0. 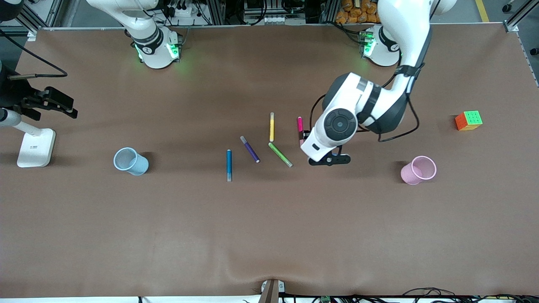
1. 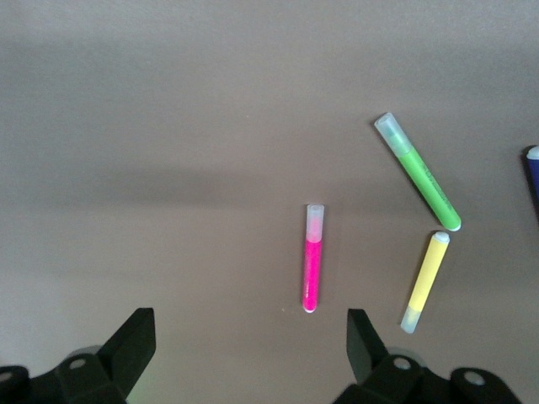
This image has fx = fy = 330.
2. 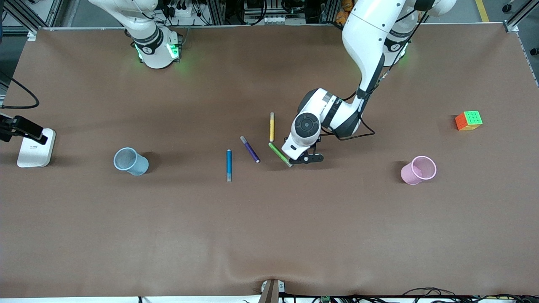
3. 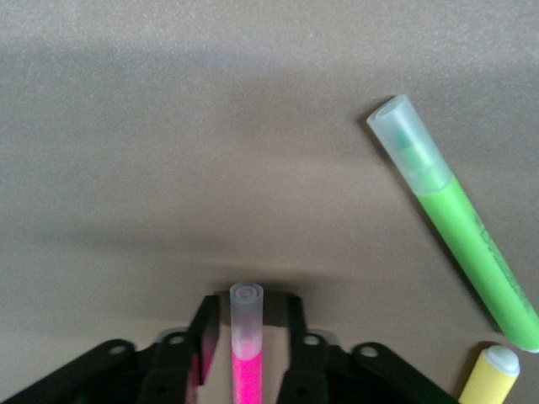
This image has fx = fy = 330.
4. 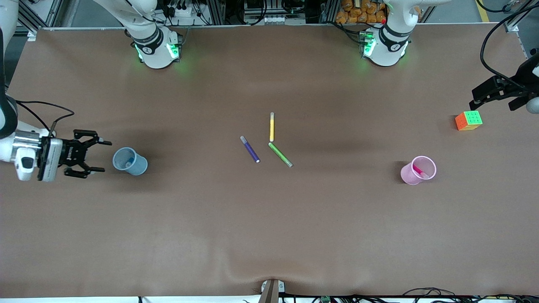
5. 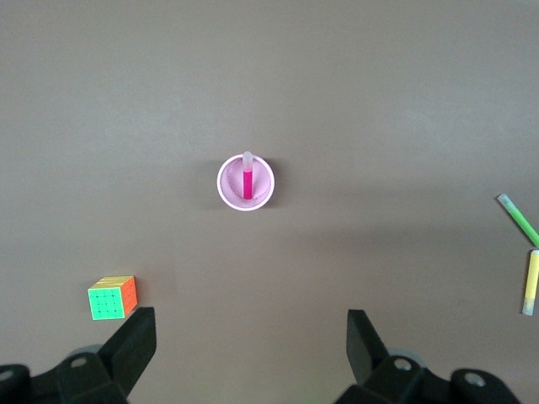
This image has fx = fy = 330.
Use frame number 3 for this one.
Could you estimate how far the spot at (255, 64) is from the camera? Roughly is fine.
5 inches

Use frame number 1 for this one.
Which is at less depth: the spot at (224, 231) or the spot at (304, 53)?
The spot at (304, 53)

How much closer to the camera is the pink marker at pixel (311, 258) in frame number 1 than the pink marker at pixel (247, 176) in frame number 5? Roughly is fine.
8 inches

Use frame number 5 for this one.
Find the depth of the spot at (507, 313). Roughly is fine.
26 inches

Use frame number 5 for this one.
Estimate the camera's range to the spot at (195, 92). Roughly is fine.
23 inches

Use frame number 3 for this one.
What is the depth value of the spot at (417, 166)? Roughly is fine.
5 inches

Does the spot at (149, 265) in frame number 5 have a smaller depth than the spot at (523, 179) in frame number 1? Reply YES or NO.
NO

